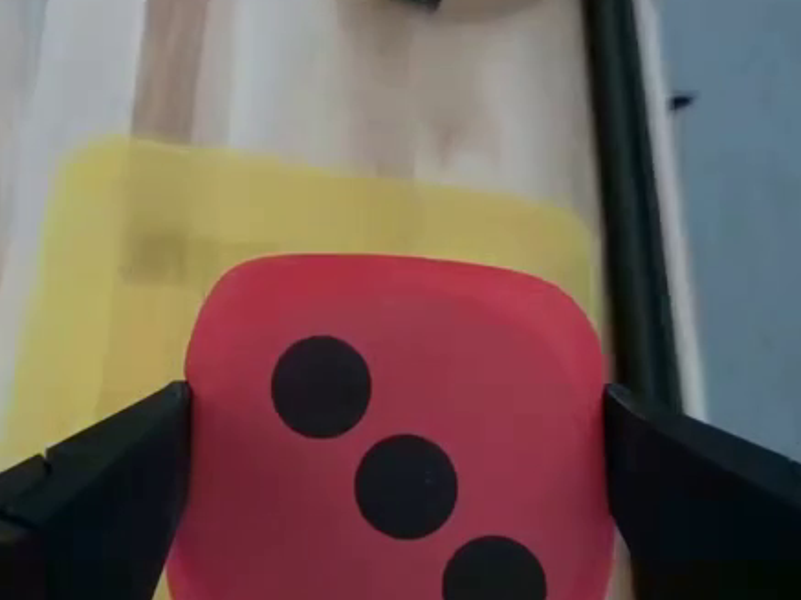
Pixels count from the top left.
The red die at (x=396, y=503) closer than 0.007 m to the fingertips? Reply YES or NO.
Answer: NO.
